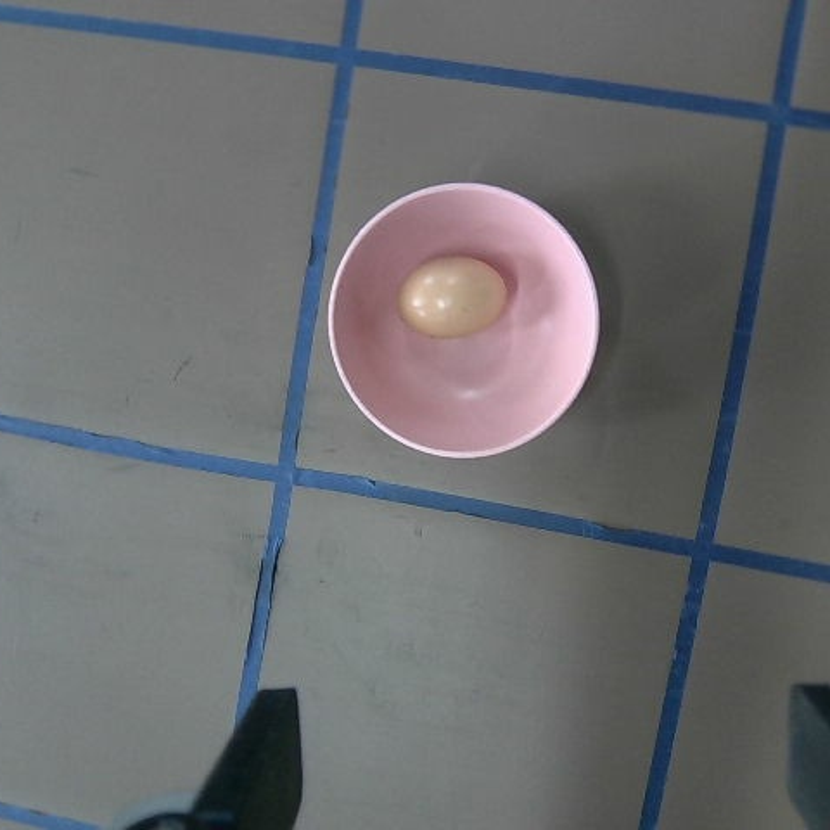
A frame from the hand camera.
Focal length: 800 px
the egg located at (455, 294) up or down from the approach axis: up
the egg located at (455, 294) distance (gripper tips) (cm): 28
